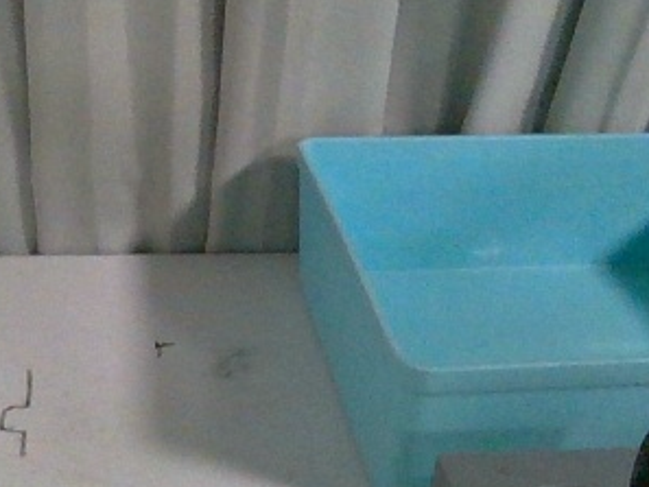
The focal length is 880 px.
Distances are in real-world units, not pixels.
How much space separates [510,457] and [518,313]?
0.25 metres

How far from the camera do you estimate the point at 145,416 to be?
47.2 cm

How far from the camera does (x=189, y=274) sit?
595mm

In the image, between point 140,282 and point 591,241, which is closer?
point 140,282

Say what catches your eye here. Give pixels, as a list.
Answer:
- blue box (577, 354)

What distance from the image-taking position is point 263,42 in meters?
0.53

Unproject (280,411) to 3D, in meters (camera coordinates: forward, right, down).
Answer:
(0.489, -0.025, 0.094)

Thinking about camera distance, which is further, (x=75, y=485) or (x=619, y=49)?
(x=619, y=49)

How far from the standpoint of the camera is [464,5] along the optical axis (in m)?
0.57

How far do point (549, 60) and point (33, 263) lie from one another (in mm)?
372

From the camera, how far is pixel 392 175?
1.912 feet

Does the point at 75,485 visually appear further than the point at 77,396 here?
No

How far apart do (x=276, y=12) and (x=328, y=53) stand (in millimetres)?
45

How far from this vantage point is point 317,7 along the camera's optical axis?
1.717 feet

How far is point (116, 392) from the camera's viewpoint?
0.49 m

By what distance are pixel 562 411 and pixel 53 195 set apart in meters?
0.35

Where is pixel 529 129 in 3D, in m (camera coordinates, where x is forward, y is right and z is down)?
(0.622, 0.136, -0.077)

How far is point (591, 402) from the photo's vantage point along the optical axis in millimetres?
393
